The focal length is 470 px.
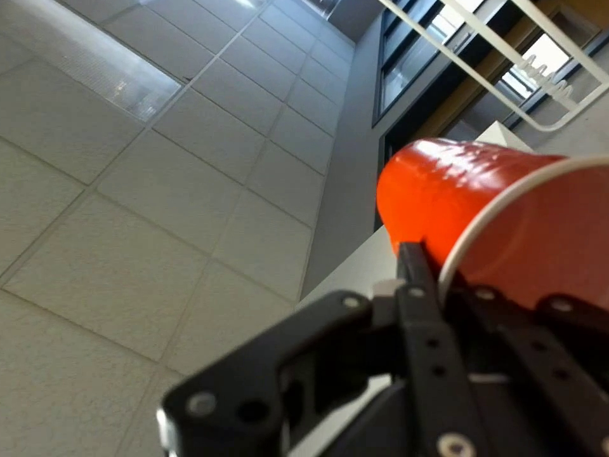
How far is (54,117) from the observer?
2023 mm

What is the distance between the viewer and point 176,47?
287.5 cm

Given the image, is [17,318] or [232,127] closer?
[17,318]

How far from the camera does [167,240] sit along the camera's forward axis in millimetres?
1976

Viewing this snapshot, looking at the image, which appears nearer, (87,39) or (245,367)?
(245,367)

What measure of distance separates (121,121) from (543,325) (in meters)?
2.377

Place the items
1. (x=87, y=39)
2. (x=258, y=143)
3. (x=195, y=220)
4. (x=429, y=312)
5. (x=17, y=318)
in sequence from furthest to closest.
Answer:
(x=258, y=143), (x=87, y=39), (x=195, y=220), (x=17, y=318), (x=429, y=312)

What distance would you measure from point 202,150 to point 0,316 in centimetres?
128.0

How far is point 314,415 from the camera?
0.115 metres

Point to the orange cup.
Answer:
(439,184)

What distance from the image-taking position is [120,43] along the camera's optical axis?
8.470 feet

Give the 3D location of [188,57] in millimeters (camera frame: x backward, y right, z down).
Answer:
(-2886, -704, -1046)

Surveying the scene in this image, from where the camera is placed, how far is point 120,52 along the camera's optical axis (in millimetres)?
2538

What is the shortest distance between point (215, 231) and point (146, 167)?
1.380 ft

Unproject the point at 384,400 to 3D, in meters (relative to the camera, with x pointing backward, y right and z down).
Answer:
(-0.090, 0.016, 0.034)

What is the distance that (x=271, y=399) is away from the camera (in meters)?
0.091

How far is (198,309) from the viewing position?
187.1cm

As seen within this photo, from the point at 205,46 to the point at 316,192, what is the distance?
4.021 feet
